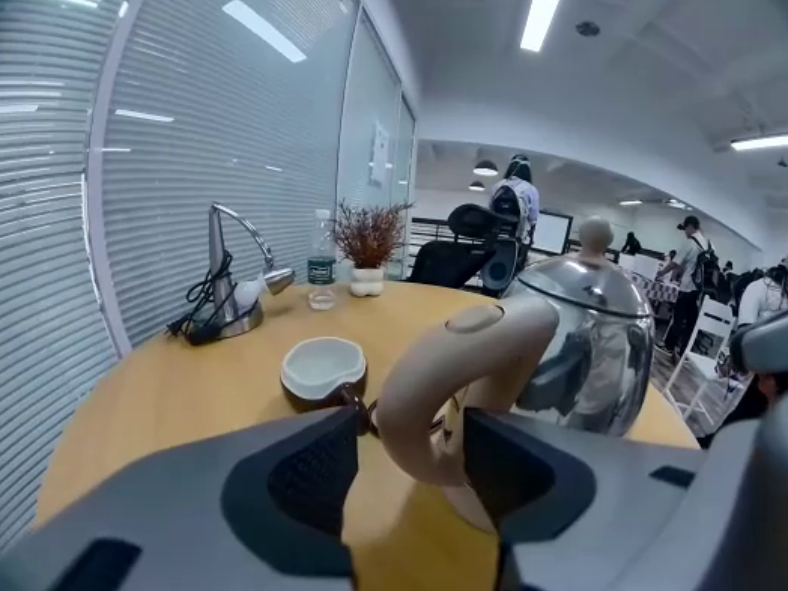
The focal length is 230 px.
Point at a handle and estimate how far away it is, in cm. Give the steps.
Location: (486, 352)
Edges: (413, 347), (510, 407)
Apparent size = sqrt((510 - 413)**2 + (407 - 347)**2) = 114 px
Physical size ~ 5.1 cm
Depth = focal length * physical size / apparent size = 230 * 5.1 / 114 = 10.3 cm
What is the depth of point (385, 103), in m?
1.510
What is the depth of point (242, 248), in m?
0.632
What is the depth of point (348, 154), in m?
1.163
